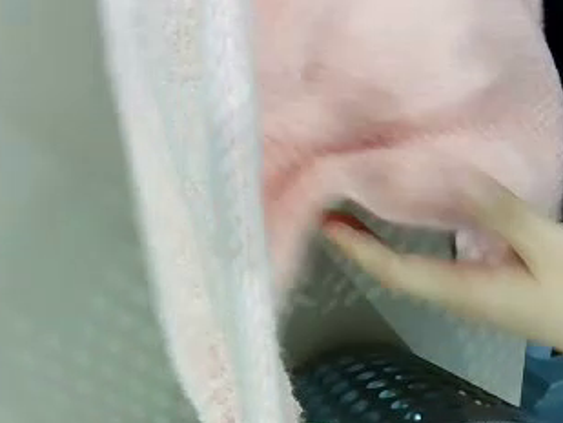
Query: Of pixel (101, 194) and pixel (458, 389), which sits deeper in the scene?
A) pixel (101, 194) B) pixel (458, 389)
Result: A) pixel (101, 194)
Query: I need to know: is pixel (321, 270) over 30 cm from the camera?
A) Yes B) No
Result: A) Yes
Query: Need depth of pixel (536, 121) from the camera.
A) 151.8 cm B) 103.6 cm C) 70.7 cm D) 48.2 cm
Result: D) 48.2 cm
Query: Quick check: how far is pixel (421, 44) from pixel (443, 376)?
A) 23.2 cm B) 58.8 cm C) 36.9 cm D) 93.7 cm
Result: A) 23.2 cm
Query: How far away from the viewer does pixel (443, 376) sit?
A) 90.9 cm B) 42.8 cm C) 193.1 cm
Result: B) 42.8 cm
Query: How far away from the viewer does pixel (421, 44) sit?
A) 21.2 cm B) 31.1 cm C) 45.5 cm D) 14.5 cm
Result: C) 45.5 cm
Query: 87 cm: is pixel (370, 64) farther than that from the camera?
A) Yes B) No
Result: B) No
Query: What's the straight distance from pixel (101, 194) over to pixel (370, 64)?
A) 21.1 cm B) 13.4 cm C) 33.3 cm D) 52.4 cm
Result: A) 21.1 cm
